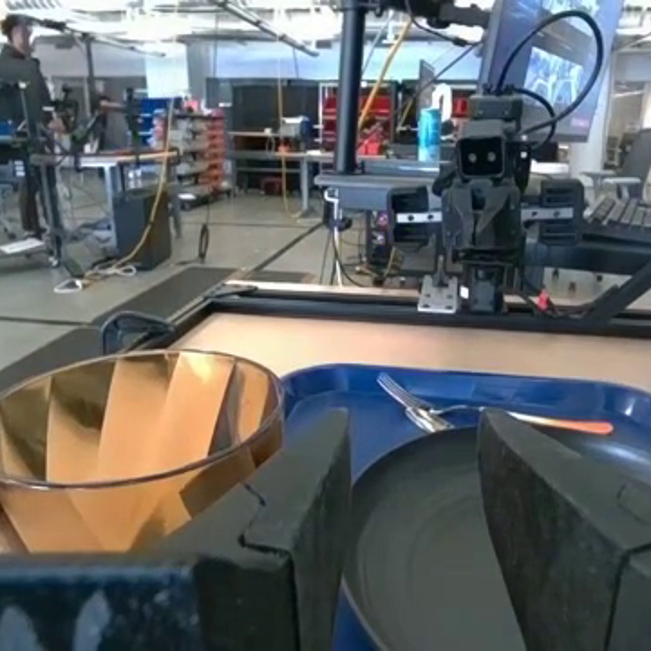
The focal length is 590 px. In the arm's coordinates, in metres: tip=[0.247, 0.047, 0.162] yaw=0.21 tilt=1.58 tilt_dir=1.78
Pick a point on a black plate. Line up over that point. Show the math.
Black plate: at (424, 588)
Going straight down, the gripper lands: below the image
Offset right in the image ≈ 0.022 m
Offset up in the image ≈ 0.137 m
Image right, in the arm's axes = (cos(yaw), sin(yaw)) = (cos(0.21), sin(0.21)) = (0.978, 0.208)
Image up, in the arm's axes = (-sin(yaw), cos(yaw)) = (-0.208, 0.978)
Move = offset right × image right + offset up × image up = 0.022 × (0.978, 0.208) + 0.137 × (-0.208, 0.978) = (-0.007, 0.139) m
Goal = tip + move = (0.247, 0.047) + (-0.007, 0.139) = (0.240, 0.186) m
Distance to move = √((-0.007)² + 0.139²) = 0.139 m
Lined up to begin with (within 0.02 m)? 0.139 ≥ 0.02, so no
